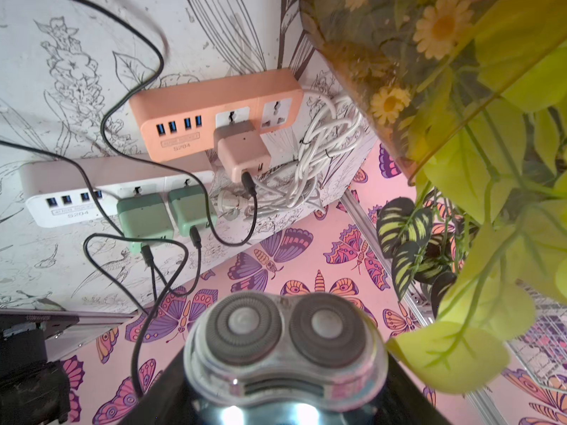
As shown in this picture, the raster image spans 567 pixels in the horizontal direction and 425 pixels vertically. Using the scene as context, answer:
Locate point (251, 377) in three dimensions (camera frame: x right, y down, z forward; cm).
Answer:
(-0.8, 3.9, 6.1)

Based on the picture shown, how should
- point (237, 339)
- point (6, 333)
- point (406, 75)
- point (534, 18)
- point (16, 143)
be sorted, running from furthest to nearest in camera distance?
1. point (6, 333)
2. point (16, 143)
3. point (406, 75)
4. point (534, 18)
5. point (237, 339)

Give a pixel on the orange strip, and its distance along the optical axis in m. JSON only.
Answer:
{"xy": [214, 96], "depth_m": 0.210}

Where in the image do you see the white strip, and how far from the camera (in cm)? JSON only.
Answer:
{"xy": [66, 176], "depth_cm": 20.1}

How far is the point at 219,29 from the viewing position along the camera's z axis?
7.39 inches

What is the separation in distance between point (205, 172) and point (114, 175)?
84 mm

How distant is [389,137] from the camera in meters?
0.178

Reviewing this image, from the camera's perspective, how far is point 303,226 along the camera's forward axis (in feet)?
2.661

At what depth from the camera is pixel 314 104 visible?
1.066 feet

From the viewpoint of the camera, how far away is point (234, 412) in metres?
0.058

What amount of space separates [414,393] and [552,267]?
9.0cm

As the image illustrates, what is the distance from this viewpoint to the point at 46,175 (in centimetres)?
19.5

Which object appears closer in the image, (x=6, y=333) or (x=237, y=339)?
(x=237, y=339)

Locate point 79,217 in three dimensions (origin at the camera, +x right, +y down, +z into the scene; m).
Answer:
(-0.193, 0.004, 0.227)

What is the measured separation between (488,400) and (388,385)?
86.8cm

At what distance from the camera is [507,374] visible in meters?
0.554

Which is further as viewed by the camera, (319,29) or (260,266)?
(260,266)

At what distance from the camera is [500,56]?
10.6 centimetres

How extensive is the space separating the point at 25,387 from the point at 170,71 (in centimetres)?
45.0
